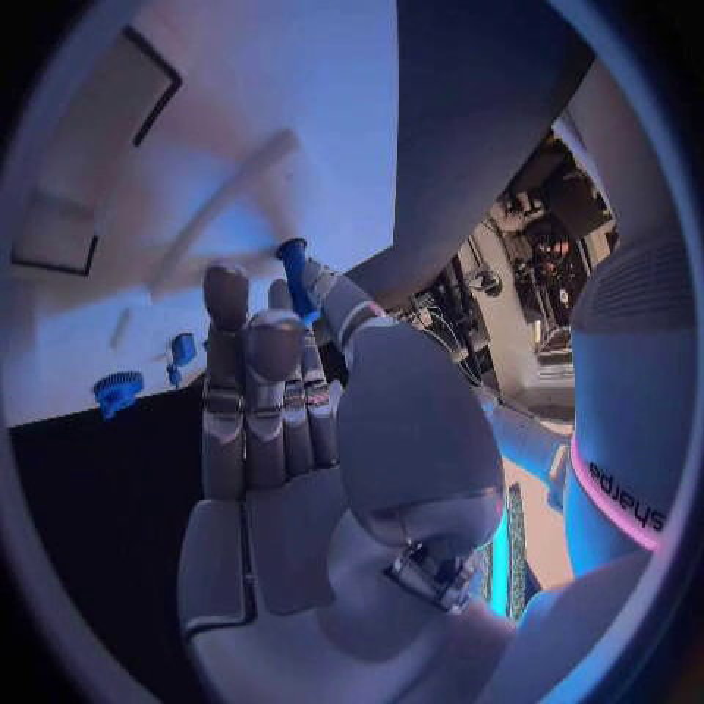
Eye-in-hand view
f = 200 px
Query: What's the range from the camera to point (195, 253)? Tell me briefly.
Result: Along the camera's viewing axis, point (195, 253) is 0.083 m out.
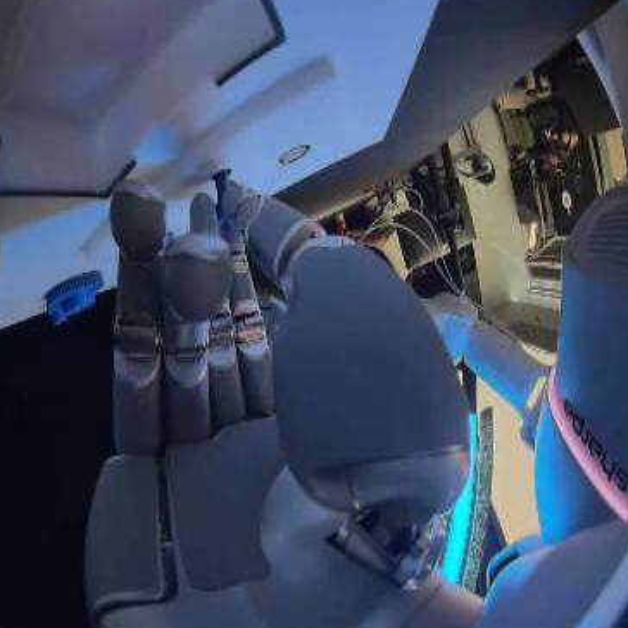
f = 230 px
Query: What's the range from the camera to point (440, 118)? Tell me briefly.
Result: Along the camera's viewing axis, point (440, 118) is 0.223 m out.
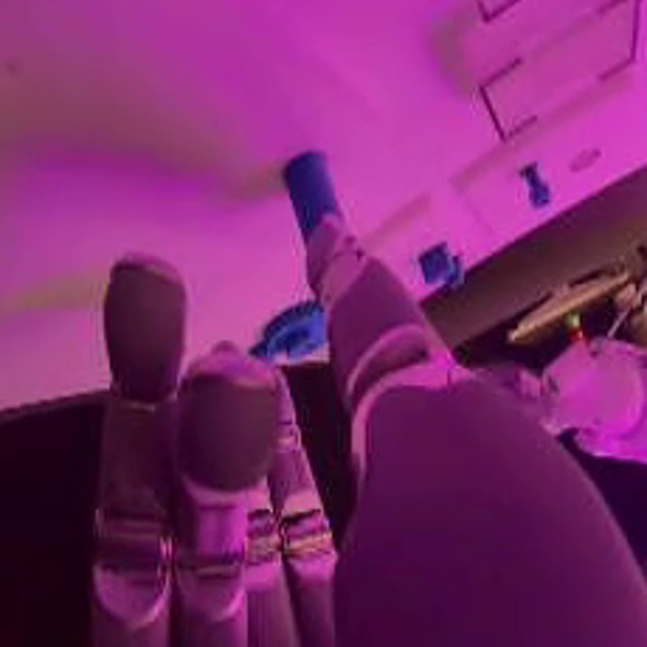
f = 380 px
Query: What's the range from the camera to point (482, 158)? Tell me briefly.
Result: Along the camera's viewing axis, point (482, 158) is 0.203 m out.
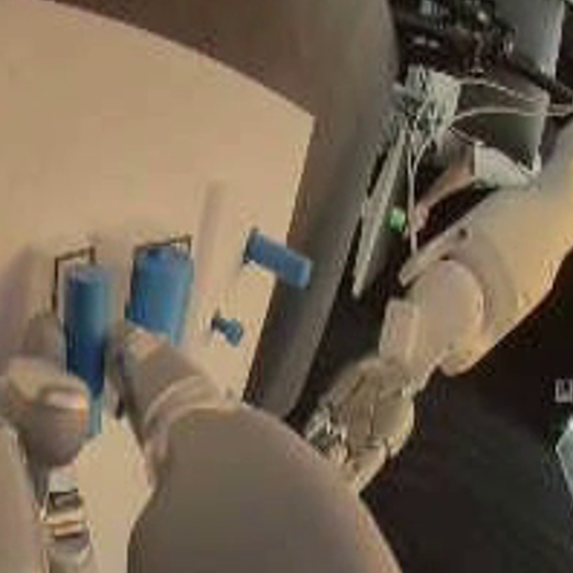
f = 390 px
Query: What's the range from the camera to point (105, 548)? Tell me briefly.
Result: Along the camera's viewing axis, point (105, 548) is 0.224 m out.
